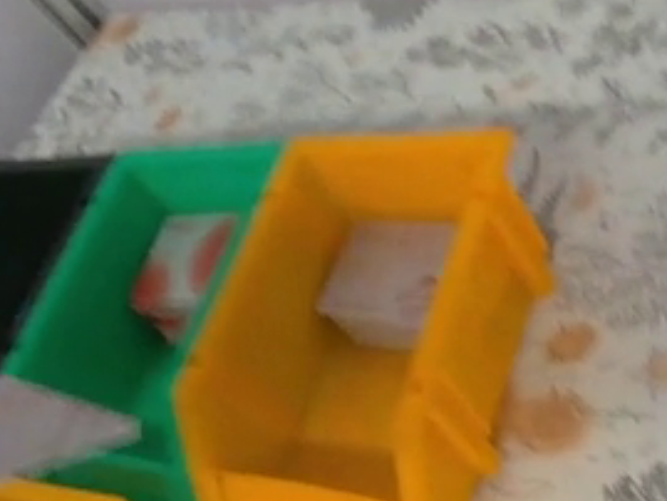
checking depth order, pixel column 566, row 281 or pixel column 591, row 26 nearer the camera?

Pixel column 566, row 281

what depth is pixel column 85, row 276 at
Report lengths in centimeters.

56.2cm

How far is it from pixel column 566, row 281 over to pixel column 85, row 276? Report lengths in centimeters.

24.8cm

